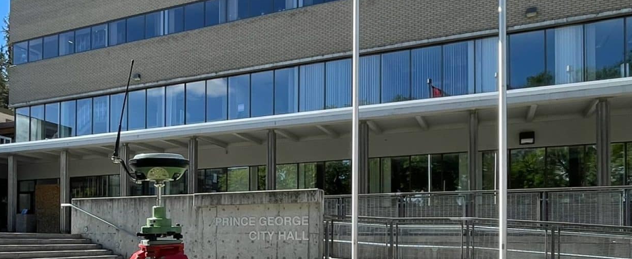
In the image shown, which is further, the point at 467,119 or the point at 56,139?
the point at 56,139

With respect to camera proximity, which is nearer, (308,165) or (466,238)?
(466,238)

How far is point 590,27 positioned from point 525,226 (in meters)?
8.67

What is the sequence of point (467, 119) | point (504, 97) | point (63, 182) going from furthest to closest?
point (63, 182), point (467, 119), point (504, 97)

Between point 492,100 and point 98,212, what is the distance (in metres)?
10.5

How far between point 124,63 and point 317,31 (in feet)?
27.9

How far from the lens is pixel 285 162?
2587 cm

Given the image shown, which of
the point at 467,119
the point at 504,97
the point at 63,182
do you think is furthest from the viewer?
the point at 63,182

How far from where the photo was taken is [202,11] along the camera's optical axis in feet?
90.7

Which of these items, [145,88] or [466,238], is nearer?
[466,238]

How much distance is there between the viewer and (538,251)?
559 inches

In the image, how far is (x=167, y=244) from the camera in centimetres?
579

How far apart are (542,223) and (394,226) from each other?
2776 mm

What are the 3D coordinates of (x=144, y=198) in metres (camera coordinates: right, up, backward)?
(-4.24, -1.72, -18.29)

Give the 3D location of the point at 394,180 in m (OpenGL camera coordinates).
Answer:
(2.38, -1.57, -24.15)

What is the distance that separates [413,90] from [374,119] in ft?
8.58

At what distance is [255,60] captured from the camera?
26313 millimetres

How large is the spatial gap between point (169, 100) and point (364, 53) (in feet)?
26.5

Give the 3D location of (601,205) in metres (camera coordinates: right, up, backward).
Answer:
(5.27, -1.41, -15.07)

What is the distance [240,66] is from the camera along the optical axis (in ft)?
87.2

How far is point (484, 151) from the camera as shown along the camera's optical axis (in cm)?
2253

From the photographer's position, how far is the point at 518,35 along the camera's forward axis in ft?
73.6

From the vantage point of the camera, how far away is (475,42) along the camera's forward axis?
2281cm
